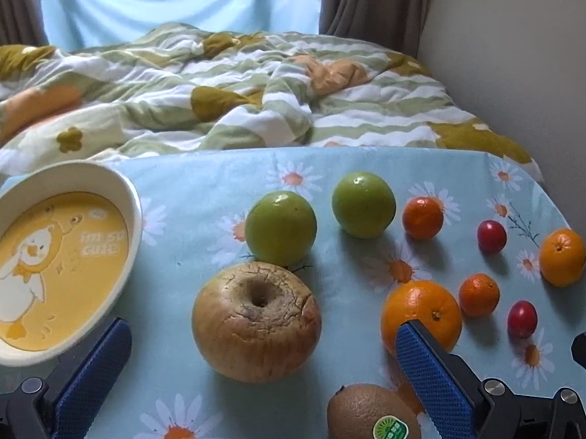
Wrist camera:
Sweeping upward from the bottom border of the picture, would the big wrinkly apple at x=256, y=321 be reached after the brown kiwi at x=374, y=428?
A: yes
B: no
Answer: A
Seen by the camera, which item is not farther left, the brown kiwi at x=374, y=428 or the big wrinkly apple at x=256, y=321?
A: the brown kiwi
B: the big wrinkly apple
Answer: A
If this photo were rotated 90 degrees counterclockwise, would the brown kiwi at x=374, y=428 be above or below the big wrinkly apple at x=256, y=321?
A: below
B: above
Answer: B
